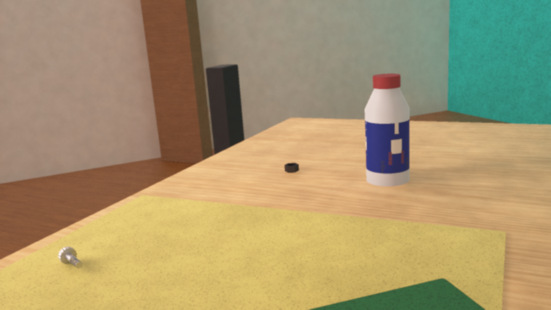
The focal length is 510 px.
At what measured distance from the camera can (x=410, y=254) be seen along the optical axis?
1.356 ft

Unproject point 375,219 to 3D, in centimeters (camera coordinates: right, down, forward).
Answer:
(9.5, 6.1, 48.7)

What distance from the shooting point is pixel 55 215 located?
2.466m

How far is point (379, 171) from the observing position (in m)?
0.575

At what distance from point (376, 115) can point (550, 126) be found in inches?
15.18

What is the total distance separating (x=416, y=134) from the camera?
79.8 cm

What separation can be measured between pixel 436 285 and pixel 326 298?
0.089 meters

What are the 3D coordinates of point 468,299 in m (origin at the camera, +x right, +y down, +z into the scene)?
(0.105, 0.079, 0.280)

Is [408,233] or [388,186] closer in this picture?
[408,233]

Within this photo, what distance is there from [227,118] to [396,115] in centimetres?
144.4

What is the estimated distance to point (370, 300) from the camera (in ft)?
0.937

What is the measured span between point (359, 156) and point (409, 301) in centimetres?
42.8

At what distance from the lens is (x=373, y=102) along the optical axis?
565 mm

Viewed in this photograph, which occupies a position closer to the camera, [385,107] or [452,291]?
[452,291]

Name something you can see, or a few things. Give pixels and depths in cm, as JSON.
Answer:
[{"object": "bolt", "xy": [69, 257], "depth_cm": 43.0}, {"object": "nut", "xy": [291, 167], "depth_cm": 64.9}, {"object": "bottle", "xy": [387, 133], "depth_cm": 56.0}]

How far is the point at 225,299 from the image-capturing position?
14.44 inches

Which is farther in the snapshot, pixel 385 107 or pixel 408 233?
pixel 385 107

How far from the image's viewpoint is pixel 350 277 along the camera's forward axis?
15.12 inches
